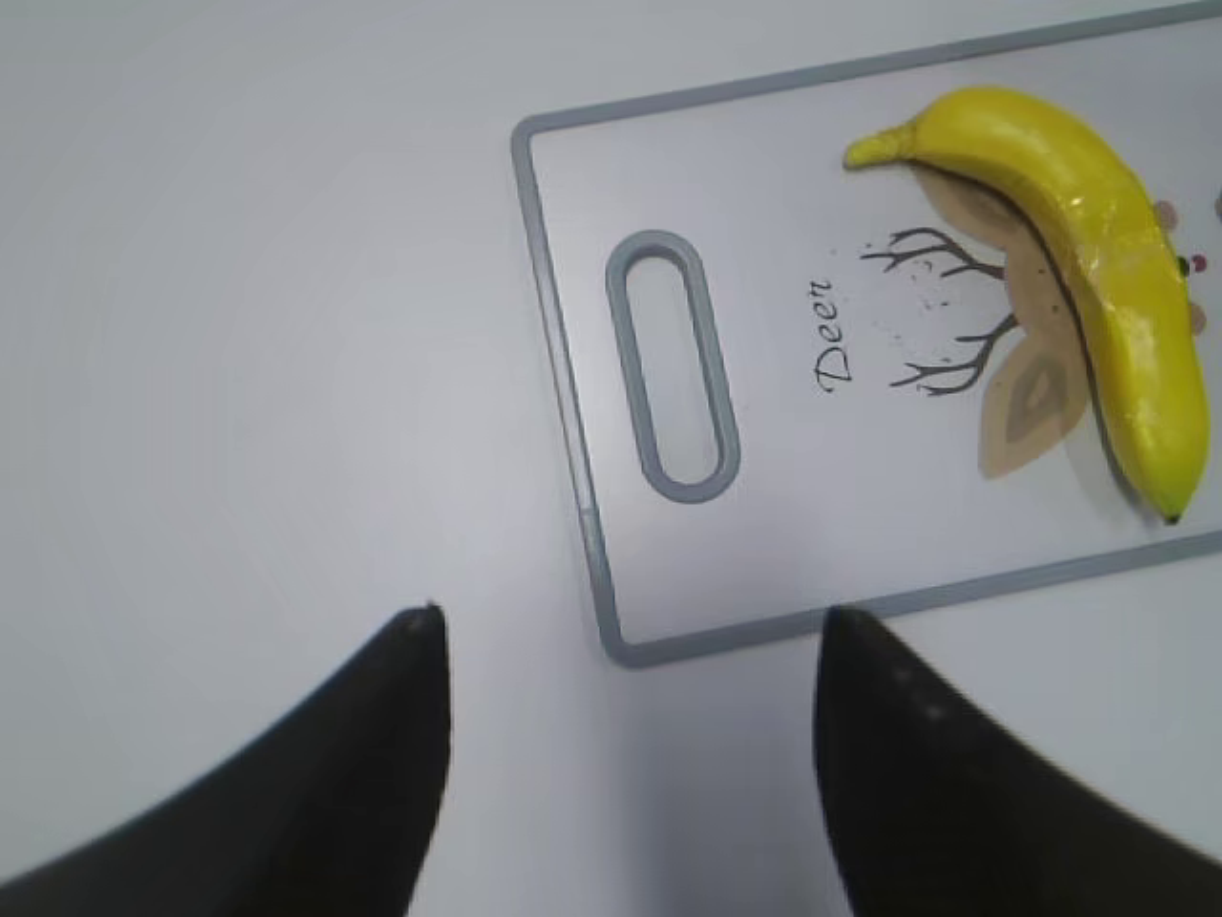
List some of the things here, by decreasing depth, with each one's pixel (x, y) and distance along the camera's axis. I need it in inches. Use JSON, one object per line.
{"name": "white cutting board", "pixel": [852, 484], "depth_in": 14.5}
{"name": "yellow banana", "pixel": [1096, 220], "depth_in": 13.8}

